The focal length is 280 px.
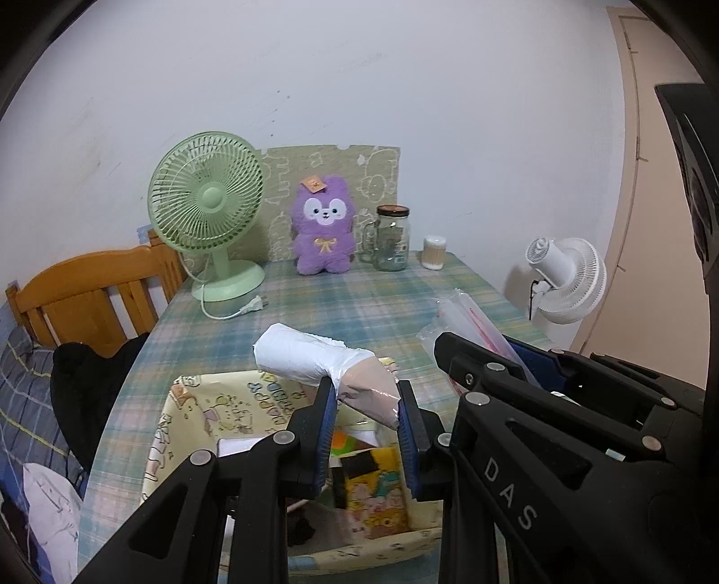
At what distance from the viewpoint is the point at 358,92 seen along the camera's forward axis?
0.491 m

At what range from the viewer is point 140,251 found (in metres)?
0.521

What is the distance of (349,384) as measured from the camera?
0.114 meters

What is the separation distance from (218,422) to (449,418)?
0.251m

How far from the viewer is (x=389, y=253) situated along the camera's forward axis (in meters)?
0.610

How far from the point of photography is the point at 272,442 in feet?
0.250

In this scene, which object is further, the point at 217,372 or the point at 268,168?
the point at 268,168

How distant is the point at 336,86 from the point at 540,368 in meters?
0.674

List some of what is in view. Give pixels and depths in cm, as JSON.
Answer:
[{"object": "cream cartoon-print storage basket", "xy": [179, 431], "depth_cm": 17.6}]

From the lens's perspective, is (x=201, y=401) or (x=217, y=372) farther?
(x=217, y=372)

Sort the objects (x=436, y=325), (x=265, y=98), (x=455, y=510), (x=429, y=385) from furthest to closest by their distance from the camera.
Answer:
(x=265, y=98), (x=429, y=385), (x=436, y=325), (x=455, y=510)

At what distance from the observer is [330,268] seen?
0.603 m

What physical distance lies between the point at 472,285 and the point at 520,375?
0.539m

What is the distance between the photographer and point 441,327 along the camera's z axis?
141 millimetres

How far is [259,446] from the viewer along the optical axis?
2.89 inches

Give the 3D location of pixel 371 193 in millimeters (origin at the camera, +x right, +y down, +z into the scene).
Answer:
(23, -298, 640)

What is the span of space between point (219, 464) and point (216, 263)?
0.556 metres

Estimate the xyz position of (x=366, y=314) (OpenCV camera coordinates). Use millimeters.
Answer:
(7, 0, 475)
